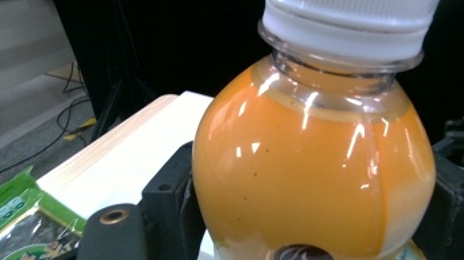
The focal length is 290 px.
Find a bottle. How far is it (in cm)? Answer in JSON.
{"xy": [314, 165], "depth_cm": 5.7}
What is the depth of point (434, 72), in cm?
105.1
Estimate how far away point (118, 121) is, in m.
1.497
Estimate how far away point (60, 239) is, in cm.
24.4
